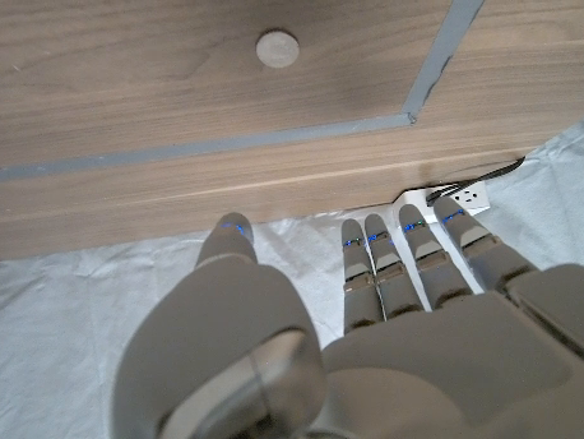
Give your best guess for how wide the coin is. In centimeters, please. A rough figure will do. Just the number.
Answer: 2
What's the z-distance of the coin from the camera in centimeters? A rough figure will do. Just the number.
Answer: 16
